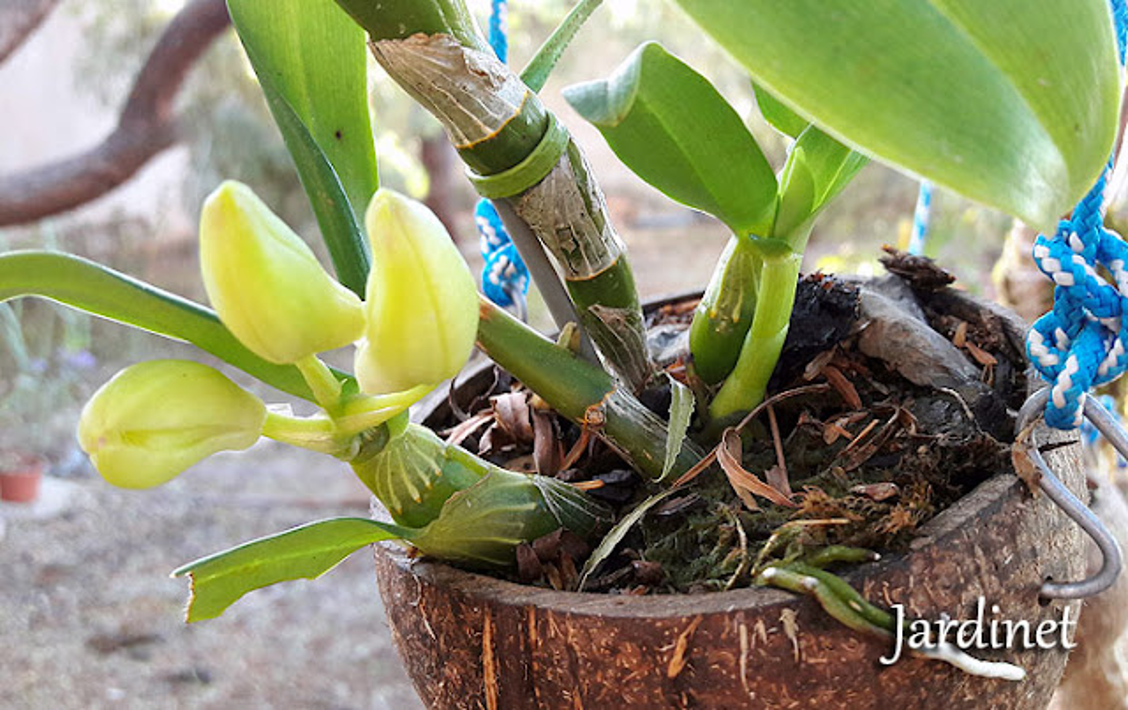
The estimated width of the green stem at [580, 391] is 10 millimeters.
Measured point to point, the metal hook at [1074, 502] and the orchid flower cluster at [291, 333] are 125 millimeters apart.
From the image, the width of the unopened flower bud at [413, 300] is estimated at 15 millimeters.
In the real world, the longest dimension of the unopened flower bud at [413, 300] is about 24 millimeters.
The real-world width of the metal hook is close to 13 millimeters.
